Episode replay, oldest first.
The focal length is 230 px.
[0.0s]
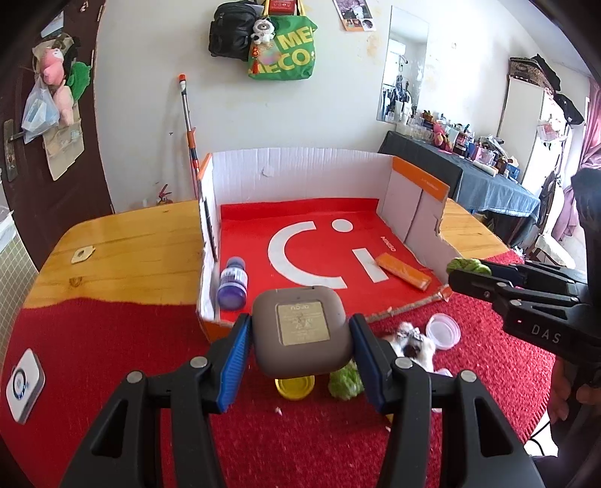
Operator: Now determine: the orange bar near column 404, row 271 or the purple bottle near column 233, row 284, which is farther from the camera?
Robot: the orange bar
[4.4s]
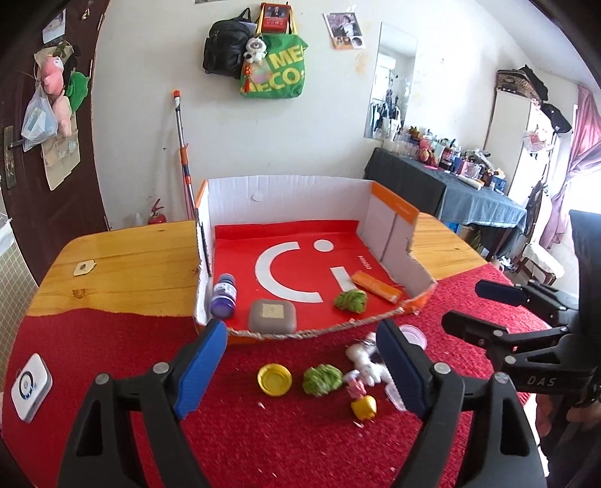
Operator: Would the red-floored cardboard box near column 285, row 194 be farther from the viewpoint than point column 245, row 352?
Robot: yes
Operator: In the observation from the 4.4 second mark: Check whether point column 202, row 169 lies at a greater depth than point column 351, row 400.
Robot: yes
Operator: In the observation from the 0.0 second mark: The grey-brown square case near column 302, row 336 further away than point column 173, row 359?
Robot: no
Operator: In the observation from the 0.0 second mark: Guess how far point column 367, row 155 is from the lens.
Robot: about 32.8 centimetres
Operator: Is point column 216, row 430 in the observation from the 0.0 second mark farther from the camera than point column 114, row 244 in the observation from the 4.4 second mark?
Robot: no
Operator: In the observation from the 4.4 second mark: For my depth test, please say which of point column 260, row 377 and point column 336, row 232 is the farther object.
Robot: point column 336, row 232
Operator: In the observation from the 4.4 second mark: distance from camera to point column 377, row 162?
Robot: about 135.6 centimetres
